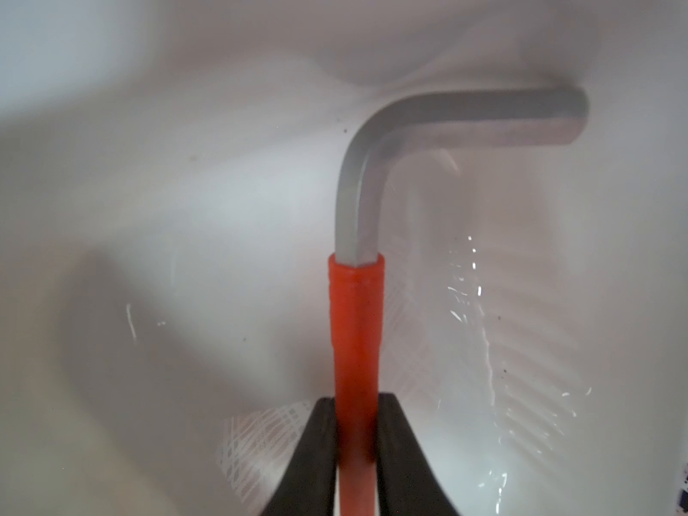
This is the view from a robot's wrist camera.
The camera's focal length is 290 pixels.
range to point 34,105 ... 5.8 centimeters.
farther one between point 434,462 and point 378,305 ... Point 434,462.
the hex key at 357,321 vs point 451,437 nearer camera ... The hex key at 357,321.
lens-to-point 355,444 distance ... 8.0 centimeters.
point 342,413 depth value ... 8.0 centimeters.
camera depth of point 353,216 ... 6.4 centimeters.
